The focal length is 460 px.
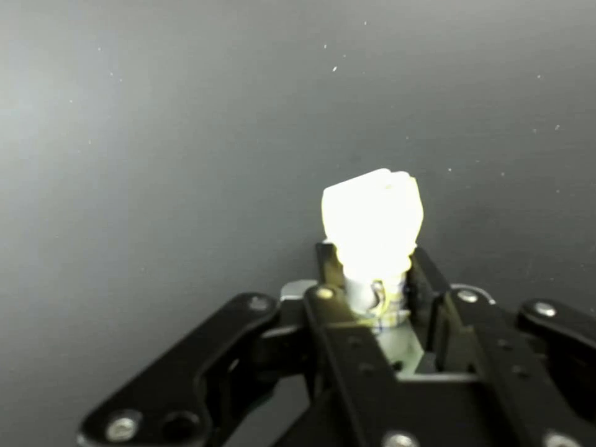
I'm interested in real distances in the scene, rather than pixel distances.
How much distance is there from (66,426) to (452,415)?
286mm

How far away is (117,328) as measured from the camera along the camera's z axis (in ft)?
0.914

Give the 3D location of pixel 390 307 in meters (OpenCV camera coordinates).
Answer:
(0.034, 0.031, 0.170)

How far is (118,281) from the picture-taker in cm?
27.4

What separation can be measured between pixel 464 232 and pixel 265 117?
13.2 centimetres

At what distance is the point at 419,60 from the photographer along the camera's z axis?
0.824 ft

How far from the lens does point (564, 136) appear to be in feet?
0.841

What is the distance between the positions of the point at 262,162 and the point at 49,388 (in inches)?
7.80

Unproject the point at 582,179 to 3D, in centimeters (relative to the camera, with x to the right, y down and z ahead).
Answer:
(16.0, -2.5, 26.0)

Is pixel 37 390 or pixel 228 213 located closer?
pixel 228 213

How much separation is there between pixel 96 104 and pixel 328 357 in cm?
22.4

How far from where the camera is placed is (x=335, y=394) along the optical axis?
0.284 ft

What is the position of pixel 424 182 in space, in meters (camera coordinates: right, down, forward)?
(0.072, -0.023, 0.261)

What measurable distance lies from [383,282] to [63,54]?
21.6 centimetres

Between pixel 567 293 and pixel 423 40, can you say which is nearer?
pixel 423 40

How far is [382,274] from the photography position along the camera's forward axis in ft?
0.560

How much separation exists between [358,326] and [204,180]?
0.587 ft

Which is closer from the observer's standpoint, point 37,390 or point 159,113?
point 159,113

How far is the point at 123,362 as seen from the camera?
282 mm

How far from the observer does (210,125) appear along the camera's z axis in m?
0.258

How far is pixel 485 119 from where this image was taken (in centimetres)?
25.5
